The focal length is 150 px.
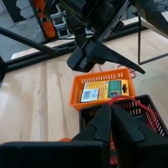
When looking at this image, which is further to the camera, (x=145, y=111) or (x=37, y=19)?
(x=37, y=19)

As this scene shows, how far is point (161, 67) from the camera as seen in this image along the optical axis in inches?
18.10

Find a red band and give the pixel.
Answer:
(138,102)

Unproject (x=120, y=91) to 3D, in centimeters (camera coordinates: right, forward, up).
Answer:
(8.8, 36.0, -1.8)

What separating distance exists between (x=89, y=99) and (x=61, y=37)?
7.033 feet

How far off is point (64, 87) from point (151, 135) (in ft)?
1.479

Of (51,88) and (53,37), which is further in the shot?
(53,37)

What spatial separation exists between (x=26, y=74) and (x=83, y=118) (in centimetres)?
39.7

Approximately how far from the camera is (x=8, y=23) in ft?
12.001

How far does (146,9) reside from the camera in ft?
0.615

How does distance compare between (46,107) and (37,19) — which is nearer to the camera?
(46,107)

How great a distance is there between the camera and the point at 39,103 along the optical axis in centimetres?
47.1

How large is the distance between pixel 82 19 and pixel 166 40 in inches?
19.36

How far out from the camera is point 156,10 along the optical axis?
0.185 meters

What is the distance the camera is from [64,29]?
2288mm

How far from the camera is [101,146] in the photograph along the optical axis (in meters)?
0.034

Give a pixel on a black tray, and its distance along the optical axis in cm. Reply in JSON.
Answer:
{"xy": [150, 118], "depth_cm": 30.6}

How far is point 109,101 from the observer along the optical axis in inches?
13.16

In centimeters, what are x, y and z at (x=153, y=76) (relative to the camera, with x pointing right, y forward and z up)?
(20.9, 43.7, 2.2)
